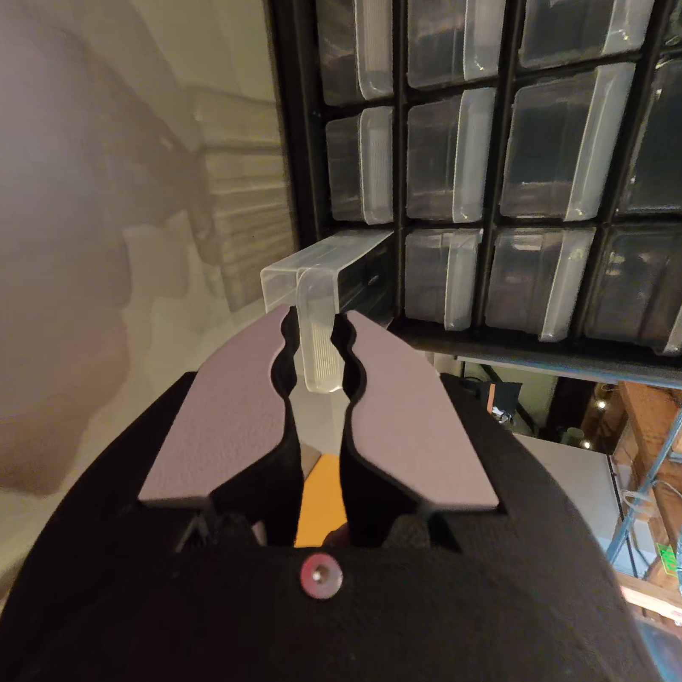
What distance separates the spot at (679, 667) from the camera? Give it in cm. The camera is separated from the spot at (679, 667) by 332.0 centimetres.
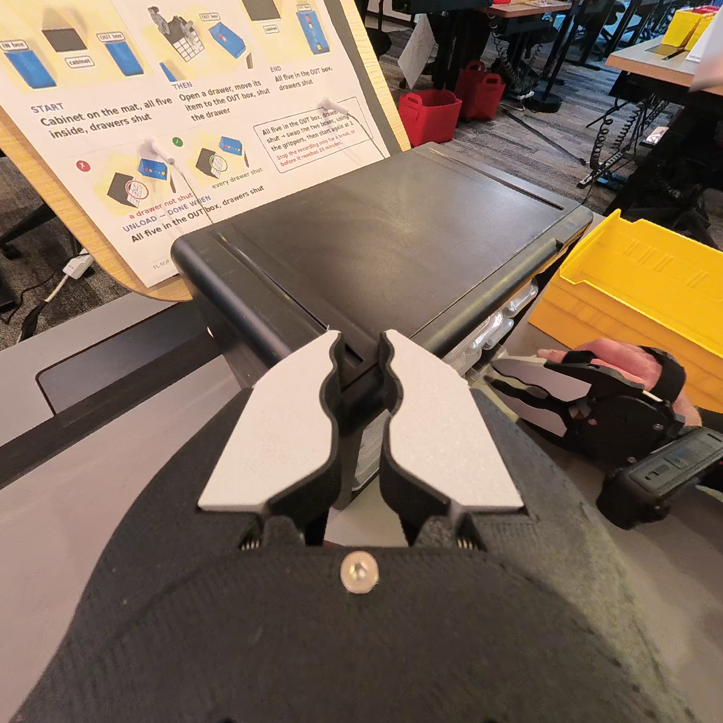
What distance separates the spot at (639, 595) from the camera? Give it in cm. The camera is separated from the spot at (639, 595) by 27.4 centimetres.
